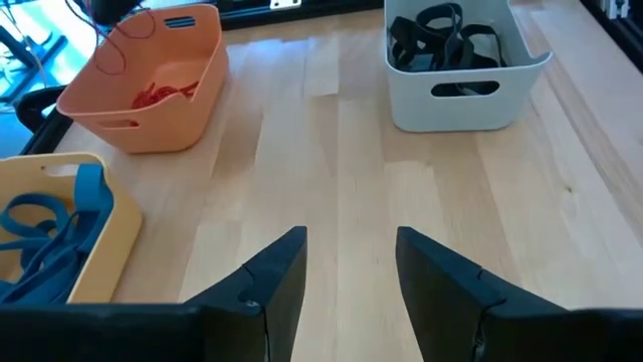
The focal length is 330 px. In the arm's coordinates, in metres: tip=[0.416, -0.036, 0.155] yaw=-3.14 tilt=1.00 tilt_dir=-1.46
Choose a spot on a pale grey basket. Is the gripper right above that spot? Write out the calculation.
Pale grey basket: pixel (425, 112)
Going straight down, the gripper lands at: (375, 342)
Gap right in the image ≈ 0.068 m
Gap up in the image ≈ 0.198 m
Image right, in the arm's axes = (cos(yaw), sin(yaw)) = (cos(-3.14), sin(-3.14)) = (-1.000, -0.002)
Image up, in the arm's axes = (-sin(yaw), cos(yaw)) = (0.002, -1.000)
Move = gap right × image right + gap up × image up = 0.068 × (-1.000, -0.002) + 0.198 × (0.002, -1.000) = (-0.068, -0.198) m
New position = tip + move = (0.416, -0.036) + (-0.068, -0.198) = (0.348, -0.234) m
Distance to move = √((-0.068)² + (-0.198)²) = 0.209 m
Lined up (within 0.02 m)? 0.209 ≥ 0.02, so no
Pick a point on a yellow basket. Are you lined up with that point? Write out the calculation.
Yellow basket: pixel (30, 172)
Going straight down, the gripper lands at: (375, 342)
Gap right in the image ≈ -0.318 m
Gap up in the image ≈ 0.146 m
Image right, in the arm's axes = (cos(yaw), sin(yaw)) = (cos(-3.14), sin(-3.14)) = (-1.000, -0.002)
Image up, in the arm's axes = (-sin(yaw), cos(yaw)) = (0.002, -1.000)
Move = gap right × image right + gap up × image up = -0.318 × (-1.000, -0.002) + 0.146 × (0.002, -1.000) = (0.318, -0.145) m
New position = tip + move = (0.416, -0.036) + (0.318, -0.145) = (0.734, -0.181) m
Distance to move = √(0.318² + (-0.145)²) = 0.349 m
Lined up (within 0.02 m)? 0.349 ≥ 0.02, so no
